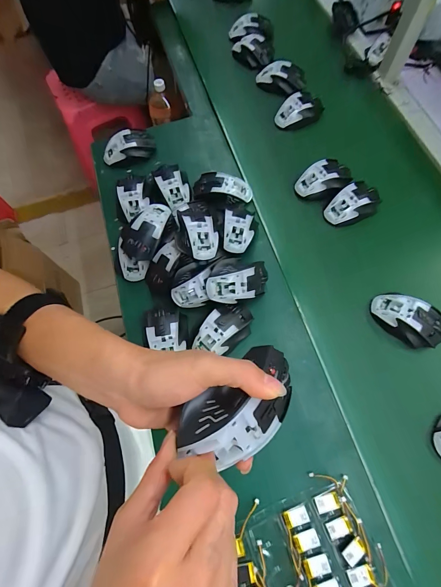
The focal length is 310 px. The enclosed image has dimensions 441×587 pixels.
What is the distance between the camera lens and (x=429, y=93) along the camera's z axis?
718 millimetres

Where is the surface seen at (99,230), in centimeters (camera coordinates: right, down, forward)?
(-59.2, -31.2, 150.0)

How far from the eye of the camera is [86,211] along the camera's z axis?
1625 mm

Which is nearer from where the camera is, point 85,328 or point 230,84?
point 85,328

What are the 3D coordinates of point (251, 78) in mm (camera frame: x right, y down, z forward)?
(83, -570, 809)

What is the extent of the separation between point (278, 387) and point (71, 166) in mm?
1739

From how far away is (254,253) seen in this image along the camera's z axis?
1.865ft

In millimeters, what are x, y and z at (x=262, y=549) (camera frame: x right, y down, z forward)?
(56, 345, 412)

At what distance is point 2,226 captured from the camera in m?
1.058

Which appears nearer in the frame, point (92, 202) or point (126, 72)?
point (126, 72)

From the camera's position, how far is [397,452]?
682mm

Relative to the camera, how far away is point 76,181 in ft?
5.298

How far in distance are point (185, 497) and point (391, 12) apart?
1.068m

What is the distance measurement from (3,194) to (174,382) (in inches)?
85.86

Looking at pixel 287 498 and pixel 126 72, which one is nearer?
pixel 287 498

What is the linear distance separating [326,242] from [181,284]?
370 millimetres

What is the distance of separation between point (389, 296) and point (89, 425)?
0.494 m

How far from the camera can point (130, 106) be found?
120.8 cm

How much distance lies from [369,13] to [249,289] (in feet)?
2.635

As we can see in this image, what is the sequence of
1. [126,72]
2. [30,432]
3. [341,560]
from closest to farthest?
[30,432] → [341,560] → [126,72]

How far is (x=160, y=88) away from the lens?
35.40 inches

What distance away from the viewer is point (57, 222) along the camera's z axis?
1621mm

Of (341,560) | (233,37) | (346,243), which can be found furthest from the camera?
(233,37)
